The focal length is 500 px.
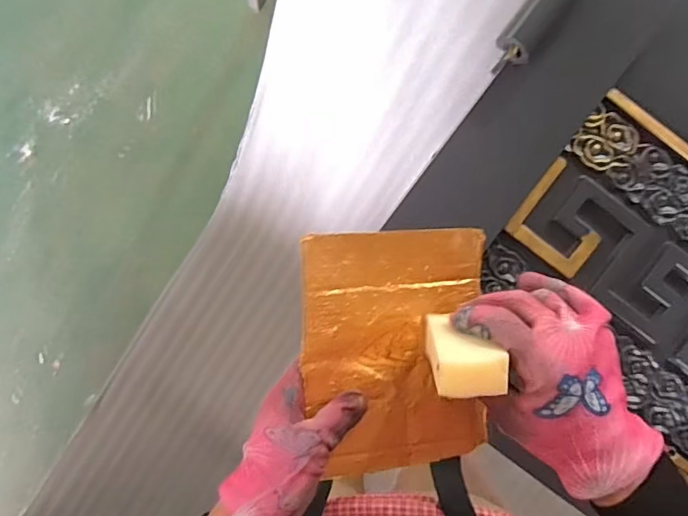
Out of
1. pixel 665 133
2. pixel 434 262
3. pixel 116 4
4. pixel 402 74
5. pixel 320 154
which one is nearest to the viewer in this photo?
pixel 434 262

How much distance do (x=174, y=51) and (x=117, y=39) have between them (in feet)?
0.462

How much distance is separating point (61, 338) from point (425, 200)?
104.6 cm

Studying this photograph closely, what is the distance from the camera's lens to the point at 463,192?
568mm

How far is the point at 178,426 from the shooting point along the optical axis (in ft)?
3.970

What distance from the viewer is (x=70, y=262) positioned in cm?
120.3

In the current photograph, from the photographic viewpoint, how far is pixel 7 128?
121.1cm

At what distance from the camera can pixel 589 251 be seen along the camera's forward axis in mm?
514

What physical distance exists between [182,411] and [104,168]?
61.3 cm

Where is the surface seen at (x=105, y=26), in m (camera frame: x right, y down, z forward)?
(-0.561, -0.544, 1.168)

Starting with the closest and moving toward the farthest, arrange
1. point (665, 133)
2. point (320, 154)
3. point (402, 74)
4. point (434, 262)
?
1. point (434, 262)
2. point (665, 133)
3. point (402, 74)
4. point (320, 154)

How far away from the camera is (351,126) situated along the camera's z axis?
900mm

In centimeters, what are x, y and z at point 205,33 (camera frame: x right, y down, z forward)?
(-32.7, -52.8, 116.7)

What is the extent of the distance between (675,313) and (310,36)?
648 millimetres

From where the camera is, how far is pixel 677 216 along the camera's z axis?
51.3cm

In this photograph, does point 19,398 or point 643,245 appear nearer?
point 643,245

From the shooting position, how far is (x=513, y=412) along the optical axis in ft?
0.996

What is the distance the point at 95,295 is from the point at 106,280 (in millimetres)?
46

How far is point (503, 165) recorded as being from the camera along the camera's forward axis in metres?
0.564

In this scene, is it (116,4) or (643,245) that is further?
(116,4)

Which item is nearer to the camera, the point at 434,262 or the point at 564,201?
the point at 434,262

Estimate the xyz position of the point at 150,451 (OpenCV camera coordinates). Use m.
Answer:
(-0.471, 0.470, 1.208)

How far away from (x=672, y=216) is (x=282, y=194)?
727 mm
